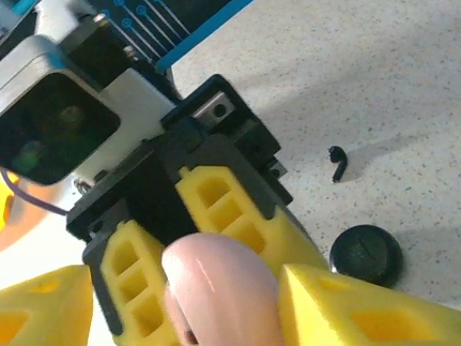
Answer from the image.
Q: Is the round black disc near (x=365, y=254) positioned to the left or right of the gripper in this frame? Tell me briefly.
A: Right, no doubt.
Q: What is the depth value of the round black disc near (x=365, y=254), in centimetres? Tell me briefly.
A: 28.9 cm, roughly.
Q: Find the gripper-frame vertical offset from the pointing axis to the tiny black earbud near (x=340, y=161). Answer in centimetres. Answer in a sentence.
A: Shift 11.6 cm down.
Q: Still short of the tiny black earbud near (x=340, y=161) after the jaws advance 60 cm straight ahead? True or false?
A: false
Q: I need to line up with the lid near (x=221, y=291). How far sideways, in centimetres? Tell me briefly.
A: Maybe 0.9 cm to the right.
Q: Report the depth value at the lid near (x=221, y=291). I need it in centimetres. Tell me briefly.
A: 9.4 cm or so.
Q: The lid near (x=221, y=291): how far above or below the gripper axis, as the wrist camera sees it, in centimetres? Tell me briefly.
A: Around 0.2 cm down, I think.
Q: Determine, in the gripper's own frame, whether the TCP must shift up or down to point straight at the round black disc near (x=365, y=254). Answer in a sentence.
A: The gripper should go down.
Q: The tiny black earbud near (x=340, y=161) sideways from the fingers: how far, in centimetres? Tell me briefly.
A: Looks like 14.1 cm to the right.
